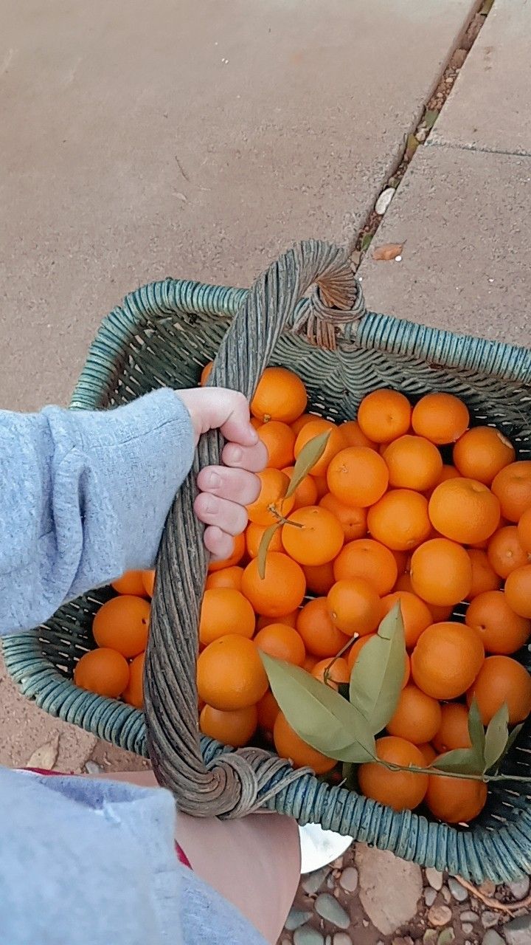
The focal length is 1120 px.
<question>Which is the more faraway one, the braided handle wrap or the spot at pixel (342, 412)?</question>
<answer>the spot at pixel (342, 412)</answer>
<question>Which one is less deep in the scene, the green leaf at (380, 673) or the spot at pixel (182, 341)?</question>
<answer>the green leaf at (380, 673)</answer>
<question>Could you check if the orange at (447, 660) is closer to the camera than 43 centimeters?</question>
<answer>no</answer>
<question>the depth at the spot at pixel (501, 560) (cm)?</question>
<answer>around 90.5 centimeters</answer>
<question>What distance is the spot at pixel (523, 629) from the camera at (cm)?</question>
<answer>around 88.1 centimeters</answer>
